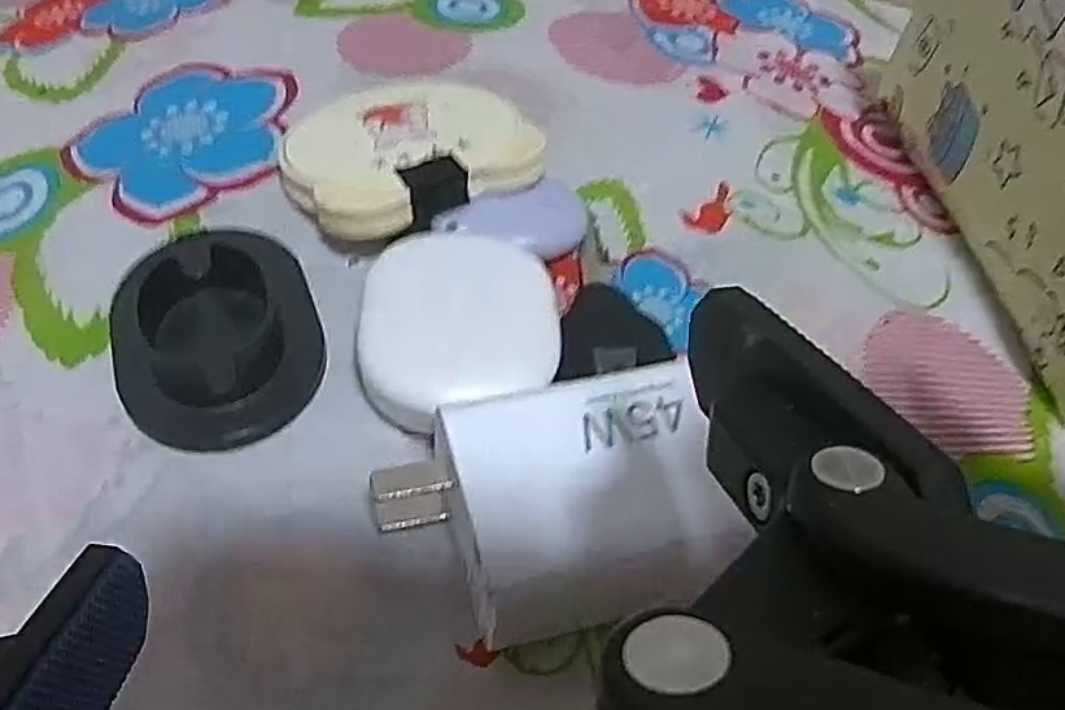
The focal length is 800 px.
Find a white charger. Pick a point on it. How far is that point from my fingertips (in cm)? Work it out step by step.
Where the fingertips would meet: pixel (467, 535), depth ≈ 13.1 cm
White charger: pixel (577, 505), depth ≈ 14.0 cm
Forward = object depth − fingertip depth = 14.0 − 13.1 = 0.9 cm
Right of the fingertips ≈ 2.0 cm
Down from the fingertips ≈ -0.3 cm
Distance = √(forward² + right² + down²) = √(0.9² + 2.0² + (-0.3)²) = 2.2 cm
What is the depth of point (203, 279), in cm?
19.7
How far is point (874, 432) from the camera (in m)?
0.070
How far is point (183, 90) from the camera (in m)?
0.276
